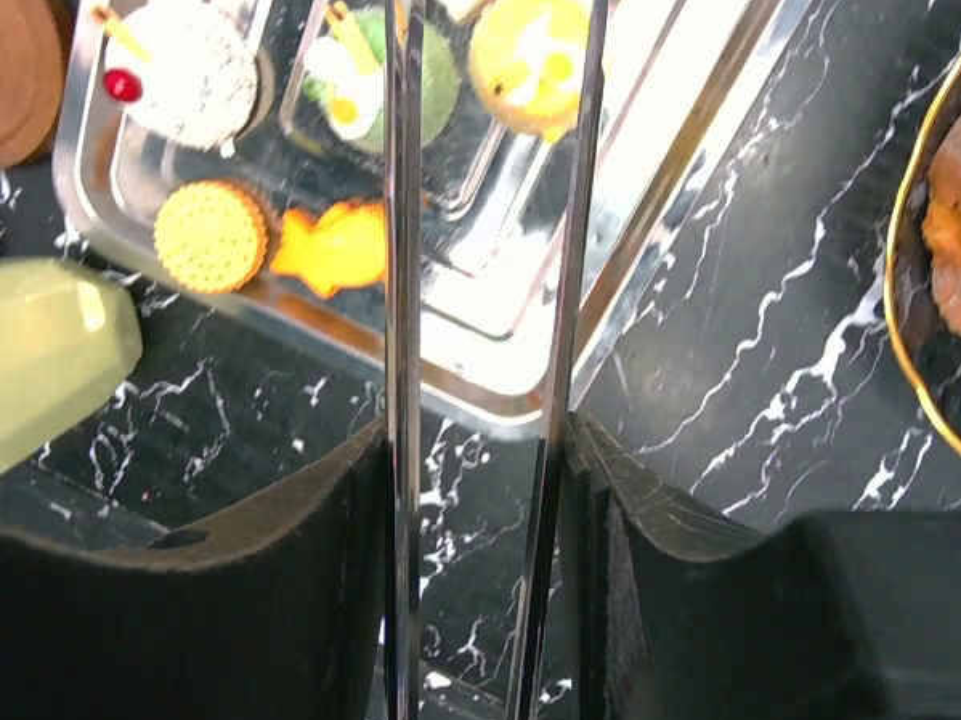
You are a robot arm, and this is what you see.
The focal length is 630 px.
Measuring x from the photo's centre, increasing to the right, is the tray near (x=700, y=28)'s horizontal error positive or negative?
Answer: Positive
In the camera's view, which direction should the gripper travel to reach the brown slice near (x=34, y=15), left or right?
Answer: Left
